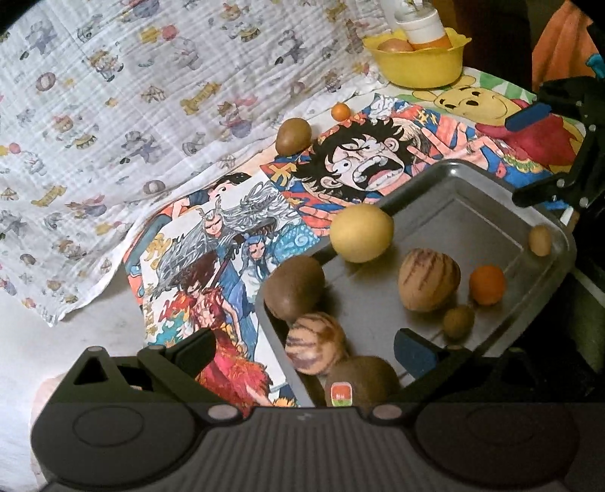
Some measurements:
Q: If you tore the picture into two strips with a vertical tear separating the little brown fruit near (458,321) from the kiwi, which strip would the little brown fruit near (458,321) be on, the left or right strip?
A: right
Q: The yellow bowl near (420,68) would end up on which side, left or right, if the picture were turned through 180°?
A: left
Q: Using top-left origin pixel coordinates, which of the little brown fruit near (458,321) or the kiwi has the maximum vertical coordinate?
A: the little brown fruit
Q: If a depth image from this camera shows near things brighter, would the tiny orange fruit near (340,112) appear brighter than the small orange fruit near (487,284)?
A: no
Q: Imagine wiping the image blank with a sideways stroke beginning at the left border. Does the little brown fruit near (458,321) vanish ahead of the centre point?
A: no
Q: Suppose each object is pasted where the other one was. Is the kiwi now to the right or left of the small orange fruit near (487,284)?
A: right
